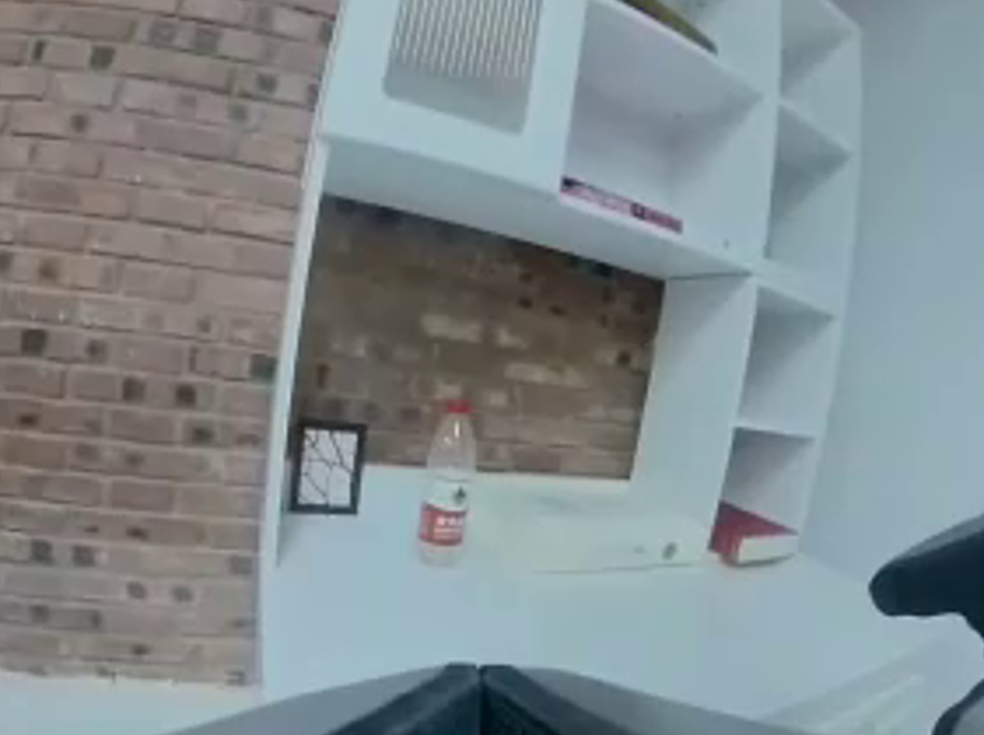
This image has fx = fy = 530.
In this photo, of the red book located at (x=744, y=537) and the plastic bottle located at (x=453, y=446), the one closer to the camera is the plastic bottle.
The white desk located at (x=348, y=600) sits 22.4 inches from the camera.
